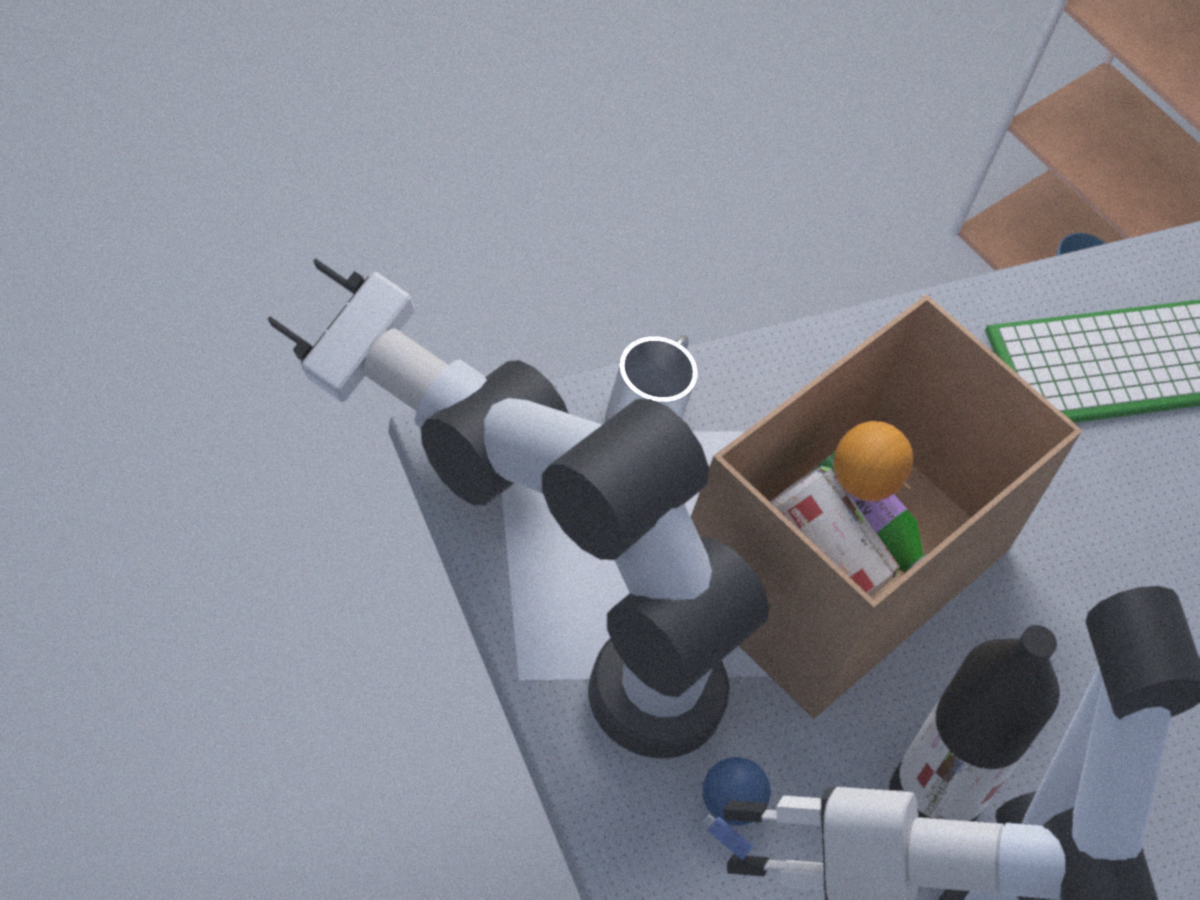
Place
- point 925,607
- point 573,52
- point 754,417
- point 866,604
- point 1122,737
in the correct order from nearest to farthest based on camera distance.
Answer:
1. point 1122,737
2. point 866,604
3. point 925,607
4. point 754,417
5. point 573,52

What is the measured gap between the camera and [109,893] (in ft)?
9.050

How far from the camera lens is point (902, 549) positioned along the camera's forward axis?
7.163 feet

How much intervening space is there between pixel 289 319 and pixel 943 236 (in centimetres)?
102.9

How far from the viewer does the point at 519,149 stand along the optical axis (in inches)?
138.06

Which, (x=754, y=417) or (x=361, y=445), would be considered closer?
(x=754, y=417)

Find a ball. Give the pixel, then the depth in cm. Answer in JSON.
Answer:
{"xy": [734, 786], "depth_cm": 205.9}

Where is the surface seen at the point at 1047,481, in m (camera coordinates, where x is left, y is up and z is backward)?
(-0.430, -0.030, -2.197)

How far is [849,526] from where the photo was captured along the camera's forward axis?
212.7cm

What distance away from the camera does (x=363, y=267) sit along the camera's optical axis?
3.335 m

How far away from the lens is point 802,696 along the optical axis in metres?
2.170

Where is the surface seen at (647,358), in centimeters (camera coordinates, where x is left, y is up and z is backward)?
(-4.8, 9.2, -230.3)

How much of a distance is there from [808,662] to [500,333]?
1283 mm

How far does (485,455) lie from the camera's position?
6.986ft

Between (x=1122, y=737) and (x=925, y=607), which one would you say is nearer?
(x=1122, y=737)

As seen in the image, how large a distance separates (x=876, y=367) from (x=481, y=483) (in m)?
0.407

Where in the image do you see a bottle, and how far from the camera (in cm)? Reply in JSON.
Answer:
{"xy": [981, 726], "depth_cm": 195.0}

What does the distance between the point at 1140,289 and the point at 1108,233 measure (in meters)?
1.083

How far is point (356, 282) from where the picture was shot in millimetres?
2226
